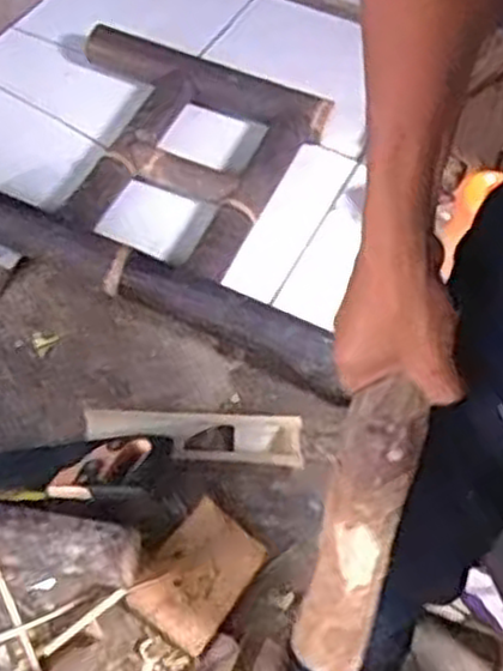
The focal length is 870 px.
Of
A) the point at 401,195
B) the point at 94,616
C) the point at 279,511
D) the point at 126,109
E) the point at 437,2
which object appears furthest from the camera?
the point at 126,109

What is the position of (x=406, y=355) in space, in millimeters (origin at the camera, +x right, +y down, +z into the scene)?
(92, 10, 539)

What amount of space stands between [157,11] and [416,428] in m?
1.350

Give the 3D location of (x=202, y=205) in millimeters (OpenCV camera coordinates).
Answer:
(-80, -216, 1421)

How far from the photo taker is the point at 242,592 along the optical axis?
1.144 metres

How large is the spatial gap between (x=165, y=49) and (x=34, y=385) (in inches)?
26.62

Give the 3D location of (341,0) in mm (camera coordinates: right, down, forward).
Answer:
(183, -666, 1675)

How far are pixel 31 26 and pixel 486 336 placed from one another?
1323 mm

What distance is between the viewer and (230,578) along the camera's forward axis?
1.141m

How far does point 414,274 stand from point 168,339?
34.88 inches

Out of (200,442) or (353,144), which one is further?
(353,144)

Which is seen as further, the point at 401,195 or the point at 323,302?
the point at 323,302

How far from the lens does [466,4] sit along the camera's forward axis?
0.443 meters

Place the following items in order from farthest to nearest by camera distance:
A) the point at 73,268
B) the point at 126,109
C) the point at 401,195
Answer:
the point at 126,109 > the point at 73,268 > the point at 401,195

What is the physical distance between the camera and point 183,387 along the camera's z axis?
133.3cm

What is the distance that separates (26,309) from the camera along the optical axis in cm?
133.9

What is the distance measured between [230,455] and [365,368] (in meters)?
0.693

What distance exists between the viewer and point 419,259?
50.6 centimetres

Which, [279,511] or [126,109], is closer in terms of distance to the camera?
[279,511]

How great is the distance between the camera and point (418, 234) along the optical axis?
50.0 cm

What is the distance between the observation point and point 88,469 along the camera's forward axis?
1134mm

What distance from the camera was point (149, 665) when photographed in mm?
1111

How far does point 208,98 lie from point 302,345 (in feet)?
1.698
